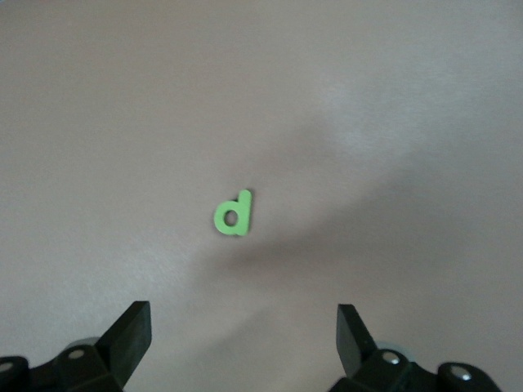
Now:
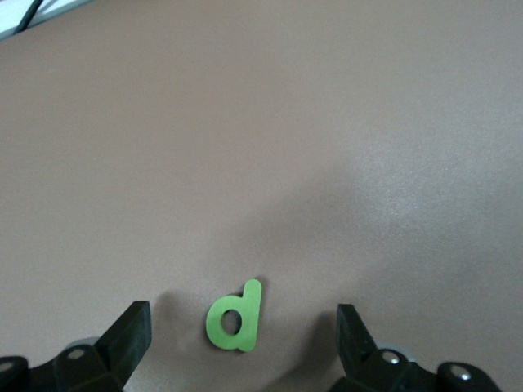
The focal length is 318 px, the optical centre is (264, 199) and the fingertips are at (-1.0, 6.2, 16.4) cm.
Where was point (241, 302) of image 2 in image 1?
[237, 205]
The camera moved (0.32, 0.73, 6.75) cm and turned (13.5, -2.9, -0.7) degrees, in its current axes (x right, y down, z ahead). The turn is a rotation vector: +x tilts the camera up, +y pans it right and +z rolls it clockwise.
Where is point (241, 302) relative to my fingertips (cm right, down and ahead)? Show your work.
Same point in image 1: (237, 205)
Lens distortion: small
With the camera's turn undone = (237, 205) rotated by (-13.5, 2.9, 0.7) degrees = (252, 281)
Disparity in y = 281 − 302 = -21 px
Pixels from centre = 281 − 199 = 82 px
Depth = (focal length × move down − pixels from centre × move ahead) / disparity = (318 × 0.73 − 82 × 6.75) / (-21) = (232.14 − 553.5) / (-21) = -321.36 / (-21) = 15.3 cm
Right of the camera = (x − centre x) × depth / focal length = (241 − 264) × 15.3 / 318 = -1.1 cm
Down from the camera = (y − centre y) × depth / focal length = (302 − 199) × 15.3 / 318 = 5.0 cm
Offset = (right, down, depth) − fingertips = (-1.1, 5.0, 15.3) − (-1.0, 6.2, 16.4) = (-0.1, -1.2, -1.1) cm
Is that point where the fingertips would close? maybe
